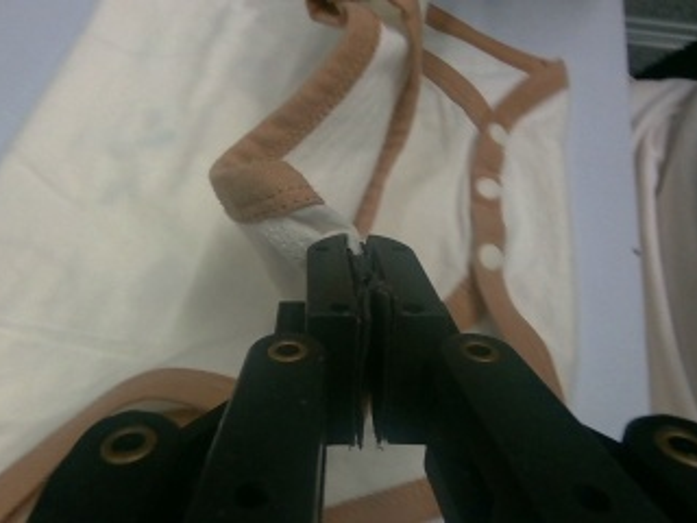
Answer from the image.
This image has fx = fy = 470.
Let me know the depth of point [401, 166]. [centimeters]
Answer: 19 cm
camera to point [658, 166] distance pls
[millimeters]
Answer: 233 mm
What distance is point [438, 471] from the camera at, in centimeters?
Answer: 7 cm
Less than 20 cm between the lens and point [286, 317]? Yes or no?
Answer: yes
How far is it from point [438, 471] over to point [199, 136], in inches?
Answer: 7 in
